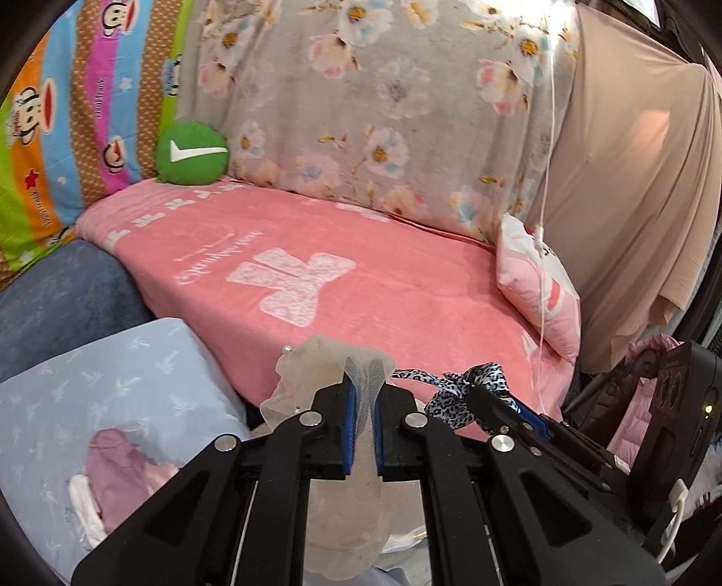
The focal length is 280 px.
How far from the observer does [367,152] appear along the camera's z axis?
33.90 inches

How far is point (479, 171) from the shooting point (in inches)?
31.24

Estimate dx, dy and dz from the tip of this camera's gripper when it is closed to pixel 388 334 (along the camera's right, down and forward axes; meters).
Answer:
(0.040, 0.038, 0.380)

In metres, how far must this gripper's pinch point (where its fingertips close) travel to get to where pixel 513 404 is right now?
0.102

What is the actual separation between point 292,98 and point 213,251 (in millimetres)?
645

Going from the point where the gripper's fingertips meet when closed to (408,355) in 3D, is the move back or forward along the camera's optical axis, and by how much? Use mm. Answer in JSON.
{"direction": "forward", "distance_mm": 346}

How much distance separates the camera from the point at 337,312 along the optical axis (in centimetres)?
52.9

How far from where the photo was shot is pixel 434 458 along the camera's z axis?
6.3cm

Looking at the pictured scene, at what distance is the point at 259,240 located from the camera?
0.675 metres

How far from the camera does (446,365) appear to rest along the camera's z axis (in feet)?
1.548

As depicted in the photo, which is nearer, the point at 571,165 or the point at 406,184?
the point at 571,165

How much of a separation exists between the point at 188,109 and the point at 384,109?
0.884 metres

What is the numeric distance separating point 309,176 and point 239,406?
2.727 ft

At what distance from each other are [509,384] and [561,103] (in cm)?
83.1

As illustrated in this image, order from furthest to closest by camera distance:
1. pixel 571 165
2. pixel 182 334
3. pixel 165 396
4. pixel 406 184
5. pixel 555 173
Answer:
pixel 406 184 → pixel 555 173 → pixel 571 165 → pixel 182 334 → pixel 165 396

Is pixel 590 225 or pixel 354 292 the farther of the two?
pixel 590 225

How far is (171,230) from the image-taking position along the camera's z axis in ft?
2.049

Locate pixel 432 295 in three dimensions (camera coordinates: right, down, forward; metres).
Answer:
(0.153, 0.002, 0.638)

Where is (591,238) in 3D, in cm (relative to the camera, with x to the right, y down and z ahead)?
(79.1, -19.9, 72.6)

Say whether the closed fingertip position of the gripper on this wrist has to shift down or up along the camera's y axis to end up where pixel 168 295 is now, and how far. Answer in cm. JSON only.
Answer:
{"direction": "up", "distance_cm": 3.4}

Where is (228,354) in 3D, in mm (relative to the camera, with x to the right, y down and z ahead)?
(-279, 121, 501)

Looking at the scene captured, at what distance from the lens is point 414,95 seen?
704 mm

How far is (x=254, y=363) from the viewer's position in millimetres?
487

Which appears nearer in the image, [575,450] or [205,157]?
[575,450]

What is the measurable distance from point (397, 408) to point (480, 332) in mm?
532

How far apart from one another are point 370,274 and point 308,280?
0.152 m

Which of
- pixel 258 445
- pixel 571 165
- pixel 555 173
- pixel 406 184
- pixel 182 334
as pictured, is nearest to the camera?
pixel 258 445
